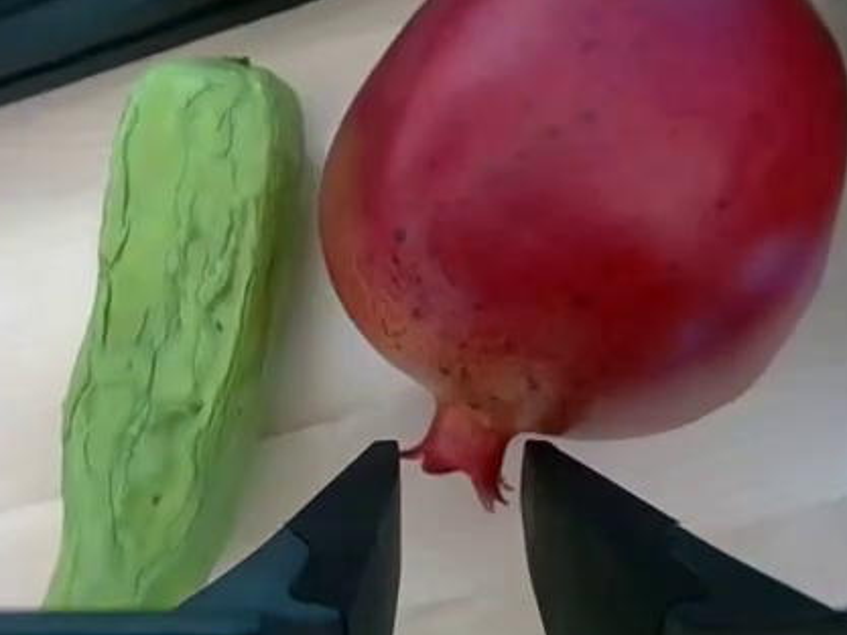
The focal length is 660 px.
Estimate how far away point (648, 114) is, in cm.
7.3
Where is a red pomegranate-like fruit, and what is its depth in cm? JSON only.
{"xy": [590, 207], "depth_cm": 7.6}
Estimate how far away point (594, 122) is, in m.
0.07
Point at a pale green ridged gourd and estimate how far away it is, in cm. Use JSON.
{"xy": [171, 317], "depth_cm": 12.8}
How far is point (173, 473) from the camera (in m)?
0.13
